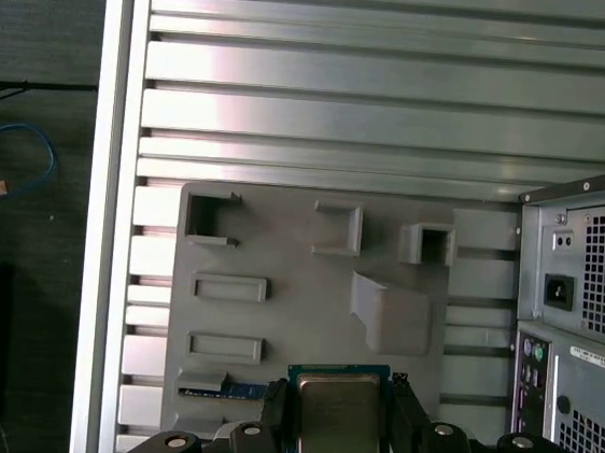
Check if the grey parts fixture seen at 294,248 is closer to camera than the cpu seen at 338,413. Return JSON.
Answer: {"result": false}
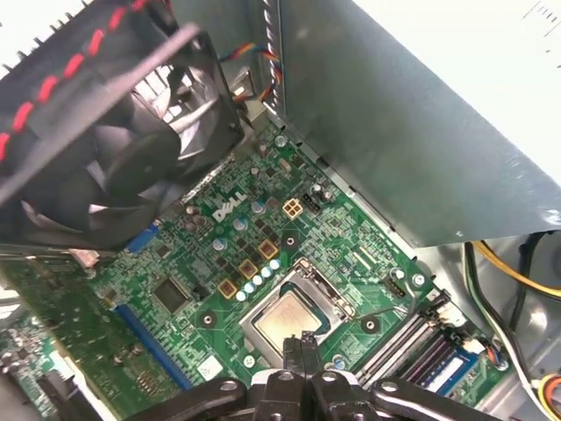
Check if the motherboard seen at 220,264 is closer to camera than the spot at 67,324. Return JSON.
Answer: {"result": false}
